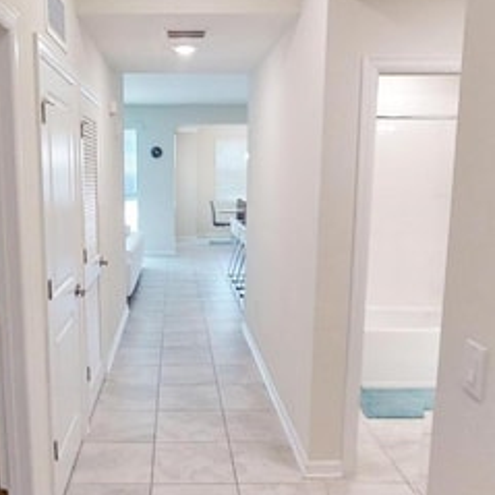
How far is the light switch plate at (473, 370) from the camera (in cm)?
123.4
